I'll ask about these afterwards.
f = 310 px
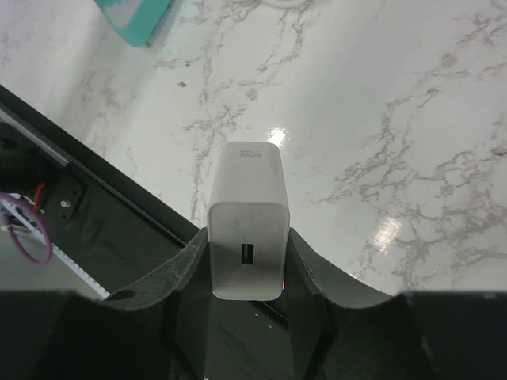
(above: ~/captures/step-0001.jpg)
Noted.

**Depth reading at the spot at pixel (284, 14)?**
33.6 centimetres

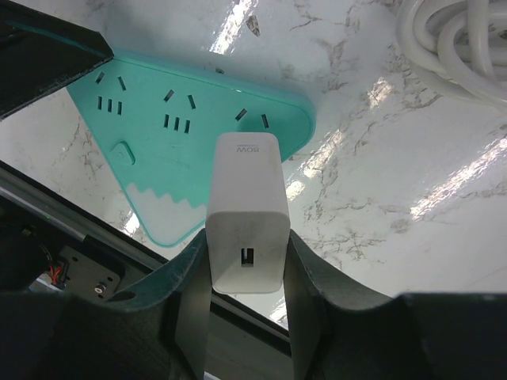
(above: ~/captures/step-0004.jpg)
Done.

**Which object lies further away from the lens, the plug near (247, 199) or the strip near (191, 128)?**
the strip

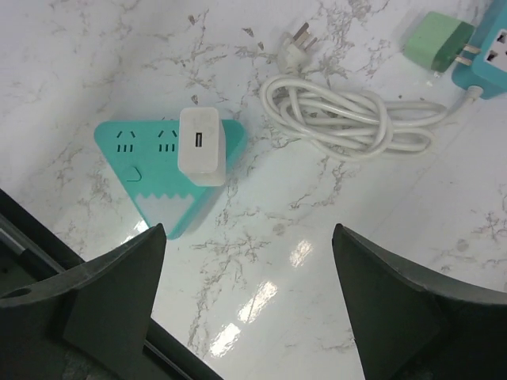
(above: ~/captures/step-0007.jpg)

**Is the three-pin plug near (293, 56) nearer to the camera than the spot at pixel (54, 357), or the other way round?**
the spot at pixel (54, 357)

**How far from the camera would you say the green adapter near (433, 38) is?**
28.9 centimetres

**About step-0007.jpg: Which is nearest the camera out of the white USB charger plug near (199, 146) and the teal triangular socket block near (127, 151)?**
the white USB charger plug

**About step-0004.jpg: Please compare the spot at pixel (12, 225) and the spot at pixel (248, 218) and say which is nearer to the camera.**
the spot at pixel (248, 218)

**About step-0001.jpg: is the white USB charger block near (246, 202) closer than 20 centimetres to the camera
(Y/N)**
Y

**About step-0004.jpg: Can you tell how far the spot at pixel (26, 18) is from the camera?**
13.5 centimetres

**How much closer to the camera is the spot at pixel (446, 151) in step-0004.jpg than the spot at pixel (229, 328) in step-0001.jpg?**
17.7 centimetres

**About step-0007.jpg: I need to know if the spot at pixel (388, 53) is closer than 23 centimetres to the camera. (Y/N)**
N

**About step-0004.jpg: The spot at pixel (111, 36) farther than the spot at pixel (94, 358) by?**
15.0 centimetres

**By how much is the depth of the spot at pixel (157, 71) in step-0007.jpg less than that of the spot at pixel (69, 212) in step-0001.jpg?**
9.6 centimetres

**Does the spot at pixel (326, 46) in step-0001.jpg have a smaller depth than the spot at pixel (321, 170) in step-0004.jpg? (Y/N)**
N

